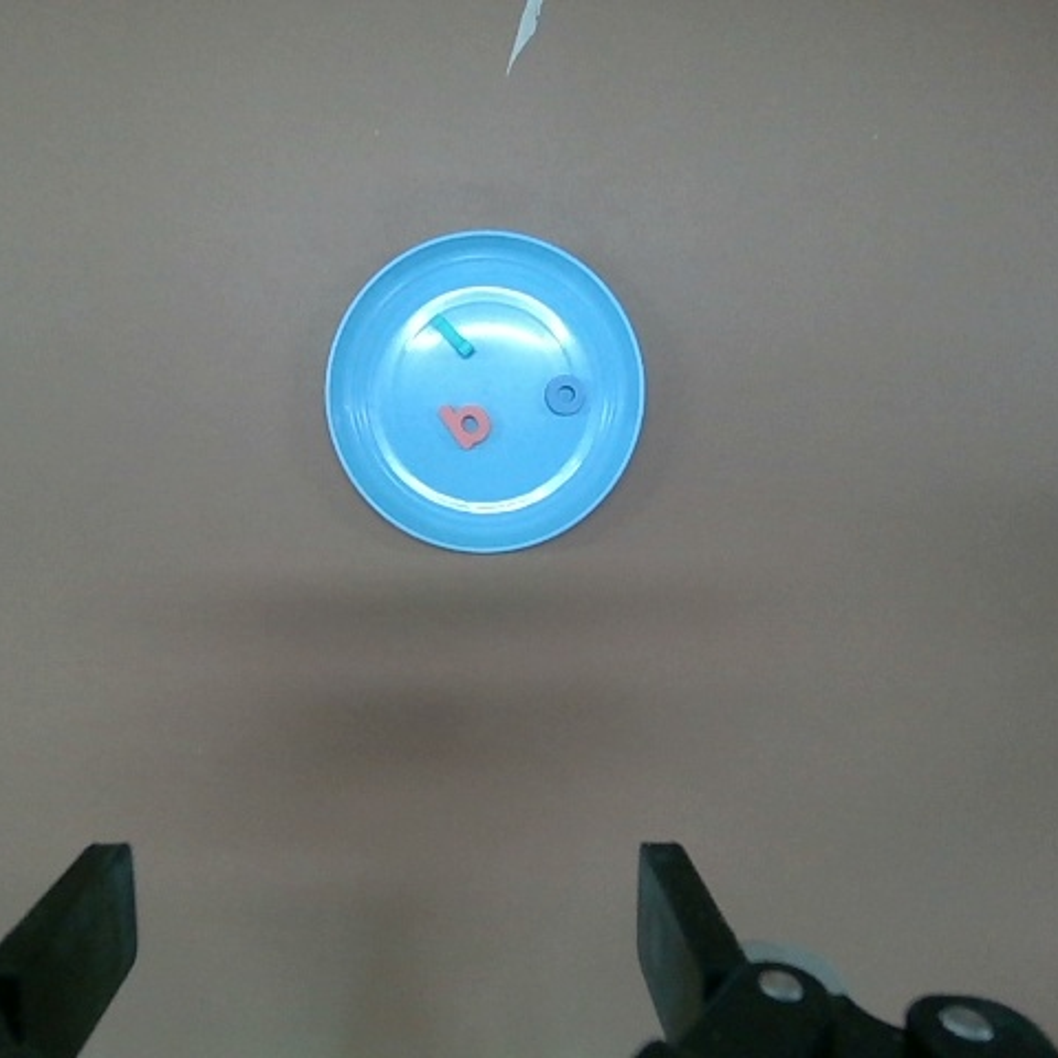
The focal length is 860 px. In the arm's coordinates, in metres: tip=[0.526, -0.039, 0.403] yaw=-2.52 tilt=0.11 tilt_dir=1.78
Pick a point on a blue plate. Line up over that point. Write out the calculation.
Blue plate: at (391, 441)
Where the gripper would land: (455, 518)
Offset right in the picture ≈ -0.041 m
Offset up in the picture ≈ 0.050 m
Picture right, in the arm's axes = (cos(yaw), sin(yaw)) = (cos(-2.52), sin(-2.52)) = (-0.813, -0.582)
Picture up, in the arm's axes = (-sin(yaw), cos(yaw)) = (0.582, -0.813)
Move = offset right × picture right + offset up × picture up = -0.041 × (-0.813, -0.582) + 0.050 × (0.582, -0.813) = (0.062, -0.017) m
Goal = tip + move = (0.526, -0.039) + (0.062, -0.017) = (0.588, -0.056) m
Distance to move = √(0.062² + (-0.017)²) = 0.064 m
Lined up already (within 0.02 m)? 0.064 ≥ 0.02, so no
